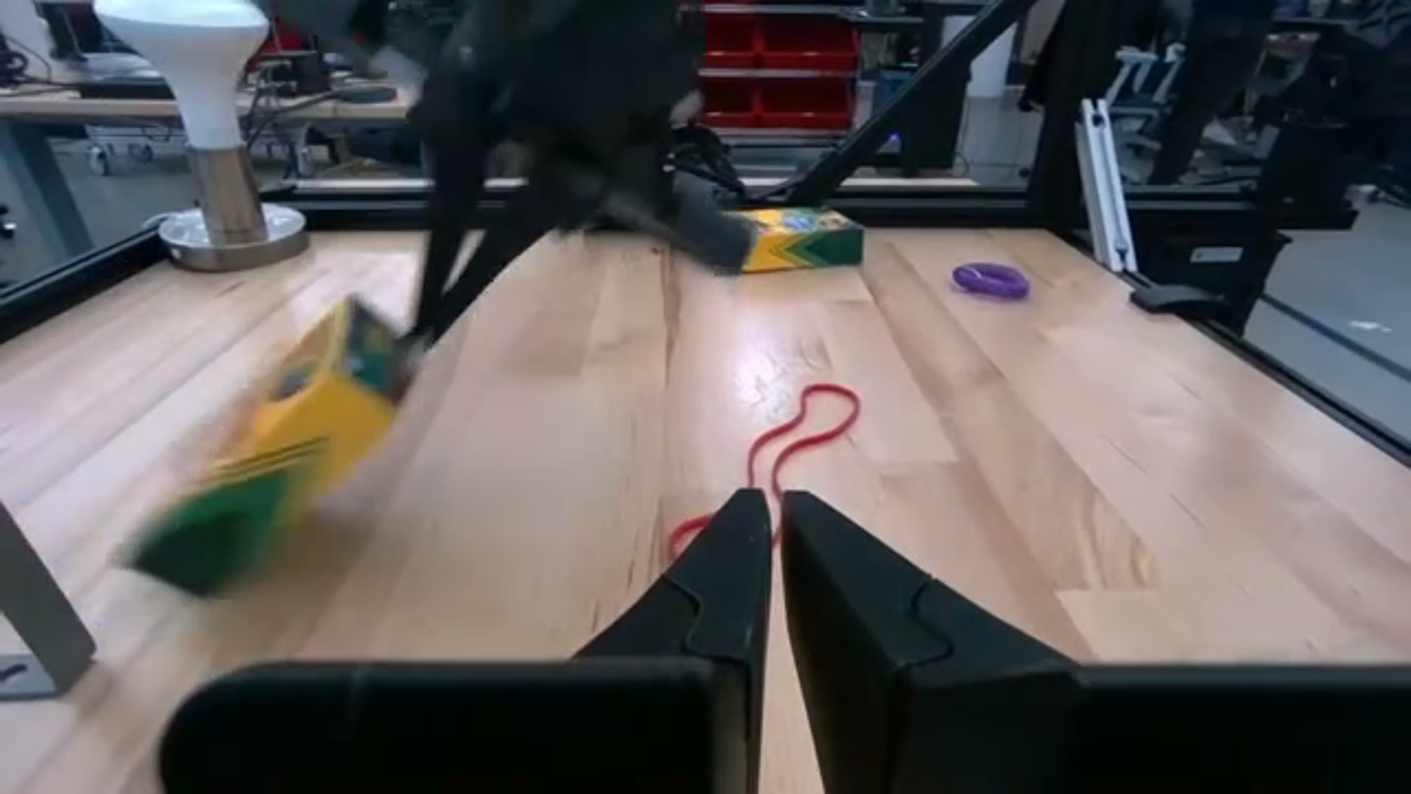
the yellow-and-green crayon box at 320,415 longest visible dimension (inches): 4
